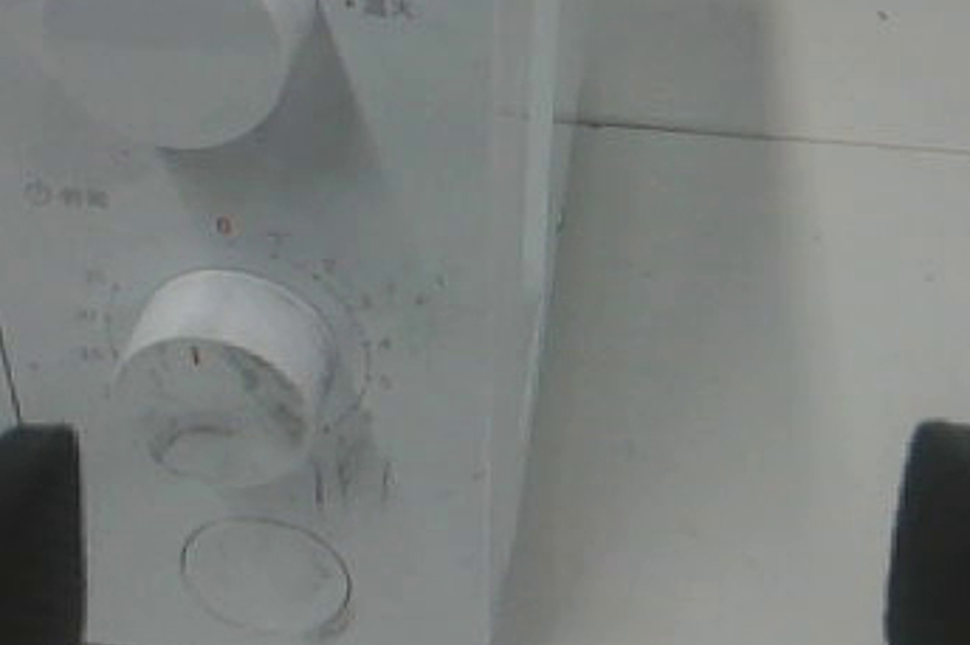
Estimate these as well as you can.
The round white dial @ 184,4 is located 4.1in from the end effector's fingertips.
